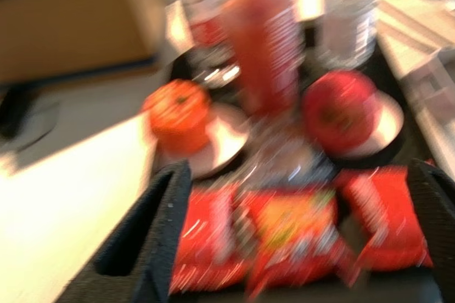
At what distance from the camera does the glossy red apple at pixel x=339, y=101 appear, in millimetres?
Around 336 mm.

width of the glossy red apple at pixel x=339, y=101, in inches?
Around 2.8 in.

